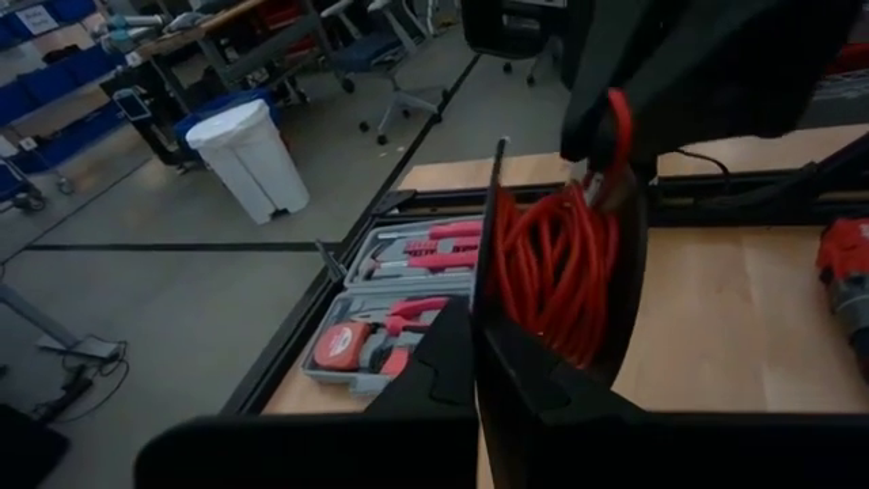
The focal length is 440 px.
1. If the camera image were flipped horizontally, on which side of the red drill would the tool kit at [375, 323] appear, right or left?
right
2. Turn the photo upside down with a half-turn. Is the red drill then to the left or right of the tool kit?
left
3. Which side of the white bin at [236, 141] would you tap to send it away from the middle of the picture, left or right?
right
